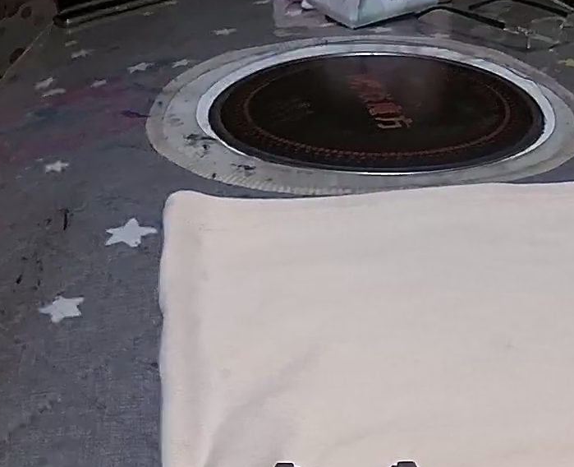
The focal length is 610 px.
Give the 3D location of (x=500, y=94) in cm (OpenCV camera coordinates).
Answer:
(16.0, -11.0, 44.2)

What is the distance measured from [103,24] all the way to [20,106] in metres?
0.282

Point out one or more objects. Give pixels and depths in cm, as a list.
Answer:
- round black hotplate (374,108): 42.4 cm
- cream T-shirt (506,343): 20.8 cm

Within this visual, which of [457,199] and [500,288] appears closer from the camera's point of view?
[500,288]

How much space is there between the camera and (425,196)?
0.950ft

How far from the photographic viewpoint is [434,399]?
0.620 ft

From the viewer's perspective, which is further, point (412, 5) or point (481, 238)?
point (412, 5)

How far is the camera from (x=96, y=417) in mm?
201

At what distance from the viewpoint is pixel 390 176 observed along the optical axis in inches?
13.17

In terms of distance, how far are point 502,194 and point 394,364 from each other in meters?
0.128

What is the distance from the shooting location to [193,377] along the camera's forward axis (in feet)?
0.672

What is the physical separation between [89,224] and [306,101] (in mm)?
197

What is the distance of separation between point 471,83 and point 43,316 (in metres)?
0.365

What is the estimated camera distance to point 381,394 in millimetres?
193

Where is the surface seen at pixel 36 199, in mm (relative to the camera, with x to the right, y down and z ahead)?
(-150, -24, 346)

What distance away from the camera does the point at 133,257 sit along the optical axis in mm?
282

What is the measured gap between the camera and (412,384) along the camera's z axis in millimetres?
195

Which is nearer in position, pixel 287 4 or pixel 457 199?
pixel 457 199
